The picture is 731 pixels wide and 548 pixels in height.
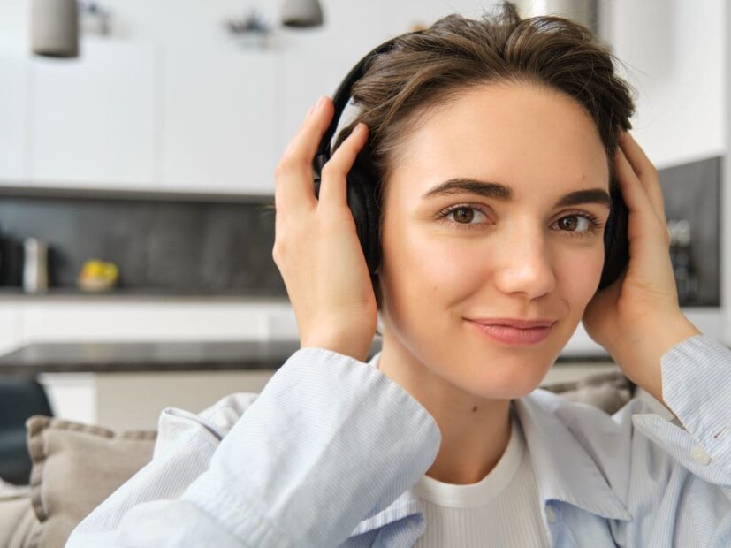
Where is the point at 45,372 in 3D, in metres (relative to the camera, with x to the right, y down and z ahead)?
(-0.81, 0.25, 1.91)

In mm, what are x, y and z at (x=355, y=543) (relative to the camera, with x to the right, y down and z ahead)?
(-12, 324, 905)

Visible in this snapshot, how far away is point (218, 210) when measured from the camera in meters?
5.19

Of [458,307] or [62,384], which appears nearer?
[458,307]

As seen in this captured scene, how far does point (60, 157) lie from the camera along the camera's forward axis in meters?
4.53

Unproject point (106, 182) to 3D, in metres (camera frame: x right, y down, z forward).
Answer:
(-1.59, -0.56, 4.62)

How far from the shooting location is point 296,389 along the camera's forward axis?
30.6 inches

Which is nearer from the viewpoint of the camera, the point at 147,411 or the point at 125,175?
the point at 147,411

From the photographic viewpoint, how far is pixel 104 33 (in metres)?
4.54

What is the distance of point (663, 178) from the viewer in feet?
11.8

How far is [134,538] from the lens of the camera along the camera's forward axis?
686 mm

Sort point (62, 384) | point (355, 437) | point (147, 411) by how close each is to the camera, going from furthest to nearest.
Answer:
1. point (62, 384)
2. point (147, 411)
3. point (355, 437)

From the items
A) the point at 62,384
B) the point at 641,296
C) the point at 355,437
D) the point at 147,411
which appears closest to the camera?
the point at 355,437

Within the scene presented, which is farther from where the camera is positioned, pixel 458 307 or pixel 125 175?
pixel 125 175

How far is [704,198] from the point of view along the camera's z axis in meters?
3.30

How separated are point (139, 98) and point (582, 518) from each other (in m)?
4.19

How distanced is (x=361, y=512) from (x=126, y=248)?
467cm

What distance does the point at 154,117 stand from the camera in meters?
4.59

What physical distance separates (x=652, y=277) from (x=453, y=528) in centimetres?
43

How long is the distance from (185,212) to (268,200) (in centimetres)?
62

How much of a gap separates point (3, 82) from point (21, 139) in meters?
0.34

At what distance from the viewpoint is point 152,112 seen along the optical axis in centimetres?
459

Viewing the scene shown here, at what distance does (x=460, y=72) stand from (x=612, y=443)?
0.57 m
